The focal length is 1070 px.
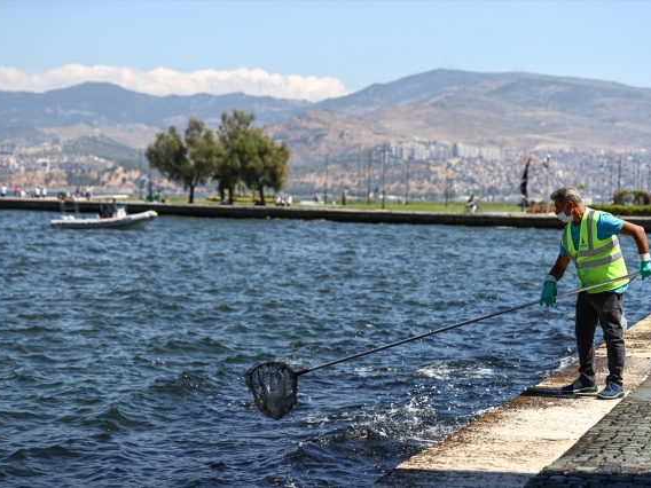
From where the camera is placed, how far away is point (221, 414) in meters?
13.6

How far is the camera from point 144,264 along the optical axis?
141ft

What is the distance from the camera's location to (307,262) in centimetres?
4370

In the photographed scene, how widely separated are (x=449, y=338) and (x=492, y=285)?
1411 cm

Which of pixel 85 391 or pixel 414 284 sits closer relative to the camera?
pixel 85 391

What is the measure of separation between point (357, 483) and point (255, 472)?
3.96 feet

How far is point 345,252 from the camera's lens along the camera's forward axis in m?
49.8

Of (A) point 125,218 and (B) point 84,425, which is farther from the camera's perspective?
(A) point 125,218

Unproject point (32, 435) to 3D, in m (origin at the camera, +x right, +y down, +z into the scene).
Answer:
(-3.43, 2.25, 12.62)

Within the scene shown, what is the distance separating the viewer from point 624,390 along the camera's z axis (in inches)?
412

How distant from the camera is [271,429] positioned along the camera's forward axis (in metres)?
12.5

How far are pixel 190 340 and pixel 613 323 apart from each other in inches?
458

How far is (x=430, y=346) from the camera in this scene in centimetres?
1862

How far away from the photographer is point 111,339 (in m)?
21.0

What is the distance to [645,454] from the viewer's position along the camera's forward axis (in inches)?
317

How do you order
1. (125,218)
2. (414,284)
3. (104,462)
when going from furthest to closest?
(125,218) > (414,284) > (104,462)

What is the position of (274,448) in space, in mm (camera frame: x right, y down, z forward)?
(-548, 2199, 11545)

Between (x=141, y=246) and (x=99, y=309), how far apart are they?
2956cm

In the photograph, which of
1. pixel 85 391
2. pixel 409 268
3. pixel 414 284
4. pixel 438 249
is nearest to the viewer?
pixel 85 391

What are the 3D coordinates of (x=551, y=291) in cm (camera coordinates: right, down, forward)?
(216, 45, 1024)

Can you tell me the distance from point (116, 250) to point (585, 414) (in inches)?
1781

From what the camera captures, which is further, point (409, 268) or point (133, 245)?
point (133, 245)

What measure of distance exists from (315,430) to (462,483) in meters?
4.84
